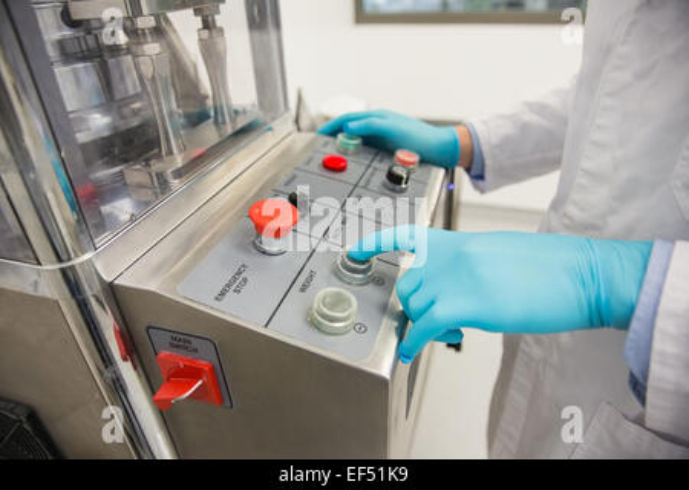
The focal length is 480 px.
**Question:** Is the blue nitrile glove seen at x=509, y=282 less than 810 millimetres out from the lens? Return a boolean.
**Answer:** True

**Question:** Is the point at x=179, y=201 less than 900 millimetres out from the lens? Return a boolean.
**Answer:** True

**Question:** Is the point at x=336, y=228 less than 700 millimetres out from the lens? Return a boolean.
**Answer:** True

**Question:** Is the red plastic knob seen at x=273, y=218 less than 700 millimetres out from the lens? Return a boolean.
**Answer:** True

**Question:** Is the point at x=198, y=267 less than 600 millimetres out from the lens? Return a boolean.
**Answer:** True

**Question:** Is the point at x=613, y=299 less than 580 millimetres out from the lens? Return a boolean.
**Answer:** True

